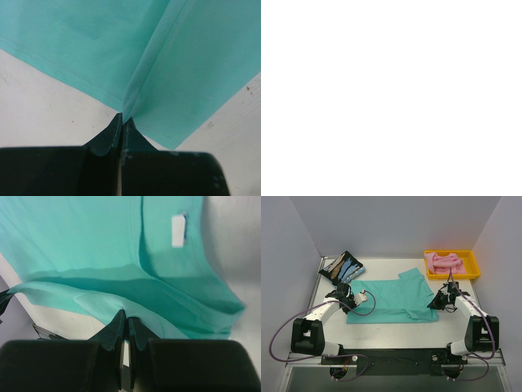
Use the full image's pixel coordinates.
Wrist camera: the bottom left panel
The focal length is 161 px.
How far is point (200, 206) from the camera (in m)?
0.127
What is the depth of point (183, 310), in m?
0.190
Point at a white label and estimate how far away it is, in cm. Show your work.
Pixel: (178, 231)
Opposite edges: (178, 214), (178, 247)
Size in the image = 247 - 214 = 33 px
Physical size ~ 2.9 cm
Distance = focal length * physical size / size in the image = 161 * 2.9 / 33 = 14.1 cm
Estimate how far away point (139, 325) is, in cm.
10.2
